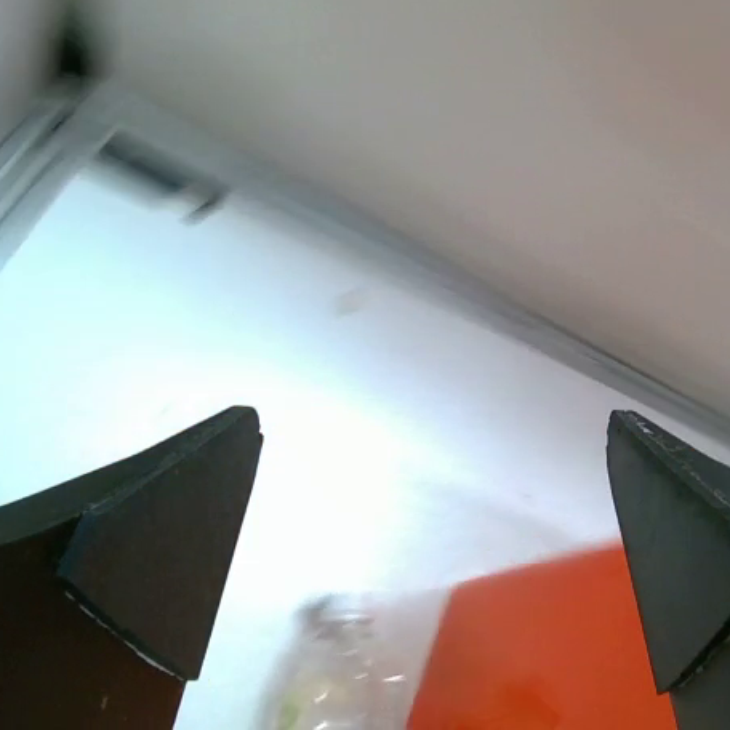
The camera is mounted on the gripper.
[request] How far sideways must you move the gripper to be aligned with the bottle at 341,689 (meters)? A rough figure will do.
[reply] Around 0.07 m left.
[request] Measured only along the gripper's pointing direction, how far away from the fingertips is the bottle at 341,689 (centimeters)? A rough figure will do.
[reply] Roughly 1 cm.
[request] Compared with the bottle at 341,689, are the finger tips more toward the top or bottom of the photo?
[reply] The finger tips are closer to the top edge than the bottle at 341,689.
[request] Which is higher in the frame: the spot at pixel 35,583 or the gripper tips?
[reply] In the frame, the gripper tips appear higher than the spot at pixel 35,583.
